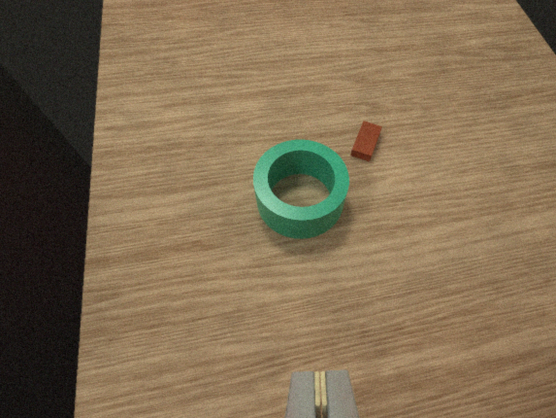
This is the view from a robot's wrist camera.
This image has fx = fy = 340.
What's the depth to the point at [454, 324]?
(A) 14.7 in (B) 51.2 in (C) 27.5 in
A
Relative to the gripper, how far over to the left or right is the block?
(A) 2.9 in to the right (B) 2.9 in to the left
A
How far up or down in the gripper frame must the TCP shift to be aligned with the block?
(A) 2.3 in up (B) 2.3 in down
A
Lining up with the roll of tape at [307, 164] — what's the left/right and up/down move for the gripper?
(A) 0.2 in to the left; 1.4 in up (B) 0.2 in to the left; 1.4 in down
A
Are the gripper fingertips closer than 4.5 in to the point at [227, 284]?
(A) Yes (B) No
B
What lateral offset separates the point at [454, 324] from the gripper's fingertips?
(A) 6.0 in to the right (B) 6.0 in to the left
A
